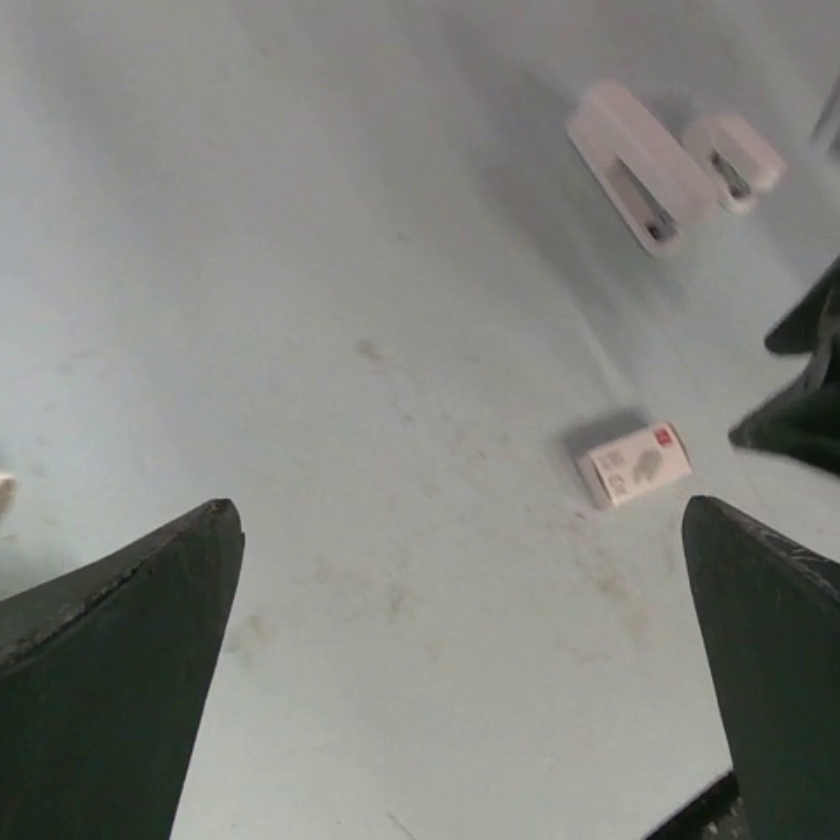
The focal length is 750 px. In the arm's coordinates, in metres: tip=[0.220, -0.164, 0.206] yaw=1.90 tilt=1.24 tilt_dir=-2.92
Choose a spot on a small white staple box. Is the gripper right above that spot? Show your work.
Small white staple box: pixel (634, 464)
Going straight down, the gripper lands at: (322, 610)
Error right in the picture ≈ 0.153 m
Error up in the picture ≈ 0.077 m
Picture right, in the arm's axes = (cos(yaw), sin(yaw)) = (cos(1.90), sin(1.90)) = (-0.323, 0.946)
Picture up, in the arm's axes = (-sin(yaw), cos(yaw)) = (-0.946, -0.323)
Move = error right × picture right + error up × picture up = 0.153 × (-0.323, 0.946) + 0.077 × (-0.946, -0.323) = (-0.122, 0.120) m
New position = tip + move = (0.220, -0.164) + (-0.122, 0.120) = (0.098, -0.044) m
Distance to move = √((-0.122)² + 0.120²) = 0.171 m
Lined up (within 0.02 m)? 0.171 ≥ 0.02, so no
